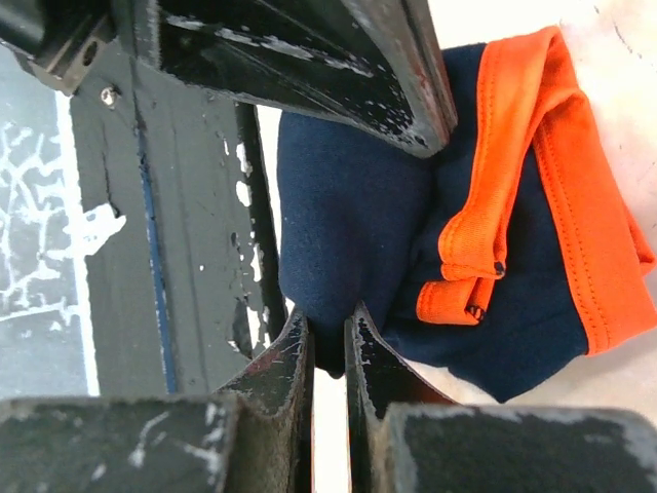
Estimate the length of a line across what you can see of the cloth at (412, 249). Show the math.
Real size ≈ 9.7 cm
Opposite edges: (294, 299), (609, 167)
Size in the image = √((609 − 294)² + (299 − 167)²) = 342 px
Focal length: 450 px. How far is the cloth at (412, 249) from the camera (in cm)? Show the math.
Distance = focal length × real size ÷ size in the image = 450 × 9.7 ÷ 342 = 12.8 cm
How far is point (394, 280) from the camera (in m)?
0.14
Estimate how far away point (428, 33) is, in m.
0.10
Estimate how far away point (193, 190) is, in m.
0.21
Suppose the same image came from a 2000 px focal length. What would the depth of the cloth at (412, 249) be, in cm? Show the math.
Distance = focal length × real size ÷ size in the image = 2000 × 9.7 ÷ 342 = 56.7 cm
